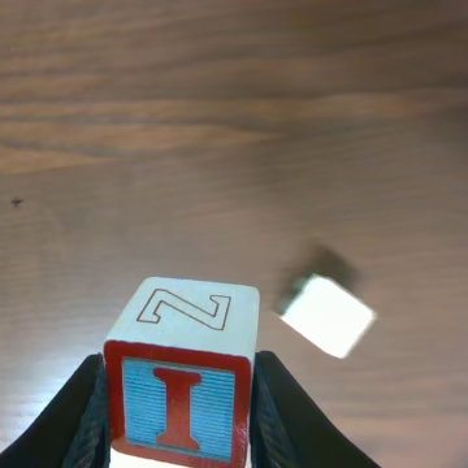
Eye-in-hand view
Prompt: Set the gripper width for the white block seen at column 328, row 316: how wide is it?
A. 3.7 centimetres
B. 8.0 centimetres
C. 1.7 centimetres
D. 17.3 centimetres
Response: A. 3.7 centimetres

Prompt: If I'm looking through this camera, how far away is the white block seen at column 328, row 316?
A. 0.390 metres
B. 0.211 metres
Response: B. 0.211 metres

